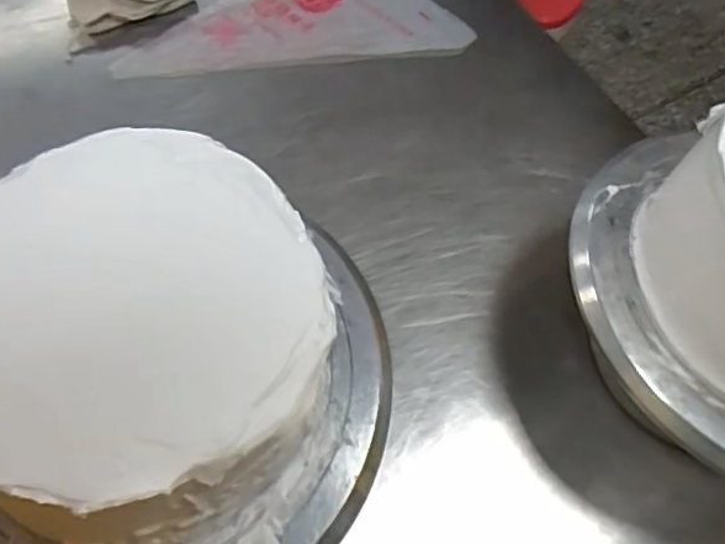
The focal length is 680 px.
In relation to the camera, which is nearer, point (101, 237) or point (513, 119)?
point (101, 237)

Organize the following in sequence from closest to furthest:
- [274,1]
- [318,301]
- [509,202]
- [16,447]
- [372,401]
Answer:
[16,447]
[318,301]
[372,401]
[509,202]
[274,1]

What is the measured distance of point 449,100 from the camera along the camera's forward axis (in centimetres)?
74.5

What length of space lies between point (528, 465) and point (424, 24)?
0.501 metres

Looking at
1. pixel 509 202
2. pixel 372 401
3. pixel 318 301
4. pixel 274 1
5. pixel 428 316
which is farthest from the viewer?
pixel 274 1

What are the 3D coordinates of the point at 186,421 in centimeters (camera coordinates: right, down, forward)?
(-7.8, 6.5, 31.3)

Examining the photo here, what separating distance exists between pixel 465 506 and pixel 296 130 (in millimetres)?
383

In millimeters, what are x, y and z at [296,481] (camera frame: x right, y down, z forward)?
(-38, 119, 413)

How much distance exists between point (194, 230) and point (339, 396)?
0.150 m

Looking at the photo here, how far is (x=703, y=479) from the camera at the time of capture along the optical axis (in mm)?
588

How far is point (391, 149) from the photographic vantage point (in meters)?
0.701

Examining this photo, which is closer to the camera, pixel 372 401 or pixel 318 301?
pixel 318 301

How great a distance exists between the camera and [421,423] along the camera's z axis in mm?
583

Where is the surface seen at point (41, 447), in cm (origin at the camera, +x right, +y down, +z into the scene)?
(-13.8, 7.4, 30.3)

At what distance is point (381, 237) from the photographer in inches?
25.71

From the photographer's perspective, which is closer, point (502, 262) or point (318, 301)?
point (318, 301)

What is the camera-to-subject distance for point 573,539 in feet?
1.840

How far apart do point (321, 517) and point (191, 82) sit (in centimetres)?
47.3

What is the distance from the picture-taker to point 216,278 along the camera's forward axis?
0.352 m

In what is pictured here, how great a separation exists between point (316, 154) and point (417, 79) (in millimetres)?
160

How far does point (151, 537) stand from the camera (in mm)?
354

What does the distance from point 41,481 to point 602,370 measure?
0.464 m

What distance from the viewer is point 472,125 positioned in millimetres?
730
